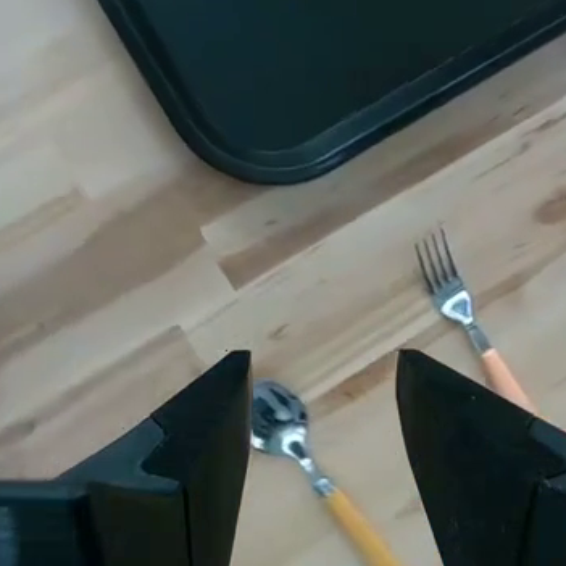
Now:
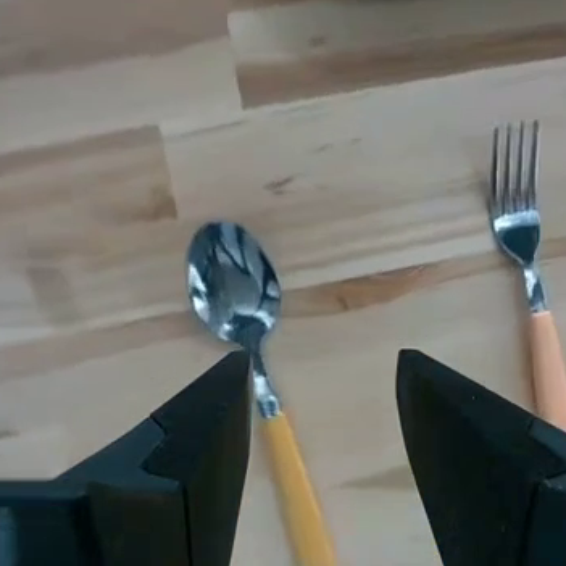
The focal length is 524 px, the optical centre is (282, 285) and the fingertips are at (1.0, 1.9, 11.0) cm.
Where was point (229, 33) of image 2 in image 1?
[206, 241]
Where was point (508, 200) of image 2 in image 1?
[440, 281]
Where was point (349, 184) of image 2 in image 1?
[326, 313]
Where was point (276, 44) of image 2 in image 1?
[242, 236]
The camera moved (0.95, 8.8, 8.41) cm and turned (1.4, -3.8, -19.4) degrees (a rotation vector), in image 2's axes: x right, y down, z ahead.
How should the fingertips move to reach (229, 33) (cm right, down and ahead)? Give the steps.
Match in image 1: (206, 241)
Lens distortion: small
Corrected for the turn = (206, 241) rotated by (-1.4, 3.8, 19.4) degrees = (257, 237)
Parallax in y = 237 - 33 = 204 px
Pixels from centre = 237 - 285 = -48 px
Depth = (focal length * move down - pixels from centre * move ahead) / parallax = (524 * 8.8 - (-48) * 8.41) / 204 = (4611.2 - (-403.68)) / 204 = 5014.88 / 204 = 24.6 cm
Right of the camera = (x - centre x) * depth / focal length = (229 - 282) * 24.6 / 524 = -2.5 cm
Down from the camera = (y - centre y) * depth / focal length = (33 - 285) * 24.6 / 524 = -11.8 cm
From the fingertips = (right, down, depth) - fingertips = (-2.5, -11.8, 24.6) - (1.0, 1.9, 11.0) = (-3.5, -13.7, 13.6) cm
Is that point where the fingertips would close? no
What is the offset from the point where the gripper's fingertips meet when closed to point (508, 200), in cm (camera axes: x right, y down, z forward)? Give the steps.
Match in image 1: (440, 281)
Lens distortion: small
Corrected for the turn = (440, 281) rotated by (-1.4, 3.8, 19.4) degrees = (468, 354)
Parallax in y = 354 - 200 = 154 px
Pixels from centre = 354 - 285 = 69 px
Depth = (focal length * move down - pixels from centre * move ahead) / parallax = (524 * 8.8 - 69 * 8.41) / 154 = (4611.2 - 580.29) / 154 = 4030.91 / 154 = 26.2 cm
Right of the camera = (x - centre x) * depth / focal length = (508 - 282) * 26.2 / 524 = 11.3 cm
Down from the camera = (y - centre y) * depth / focal length = (200 - 285) * 26.2 / 524 = -4.2 cm
From the fingertips = (right, down, depth) - fingertips = (11.3, -4.2, 26.2) - (1.0, 1.9, 11.0) = (10.3, -6.1, 15.2) cm
Is that point where the fingertips would close? no
